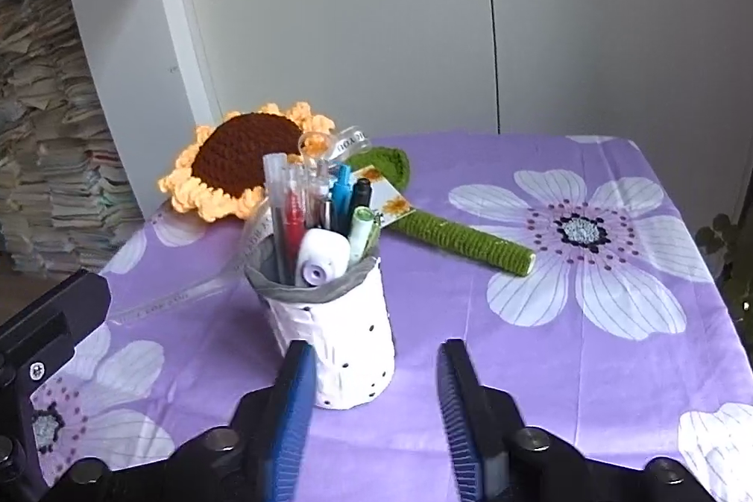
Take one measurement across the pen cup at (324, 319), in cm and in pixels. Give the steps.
True size ≈ 6.4 cm
Edge pixels: (272, 329), (386, 309)
Size in pixels = √((386 − 272)² + (329 − 309)²) = 116 px
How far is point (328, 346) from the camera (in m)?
0.238
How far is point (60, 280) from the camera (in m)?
1.355
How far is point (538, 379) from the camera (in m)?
0.267
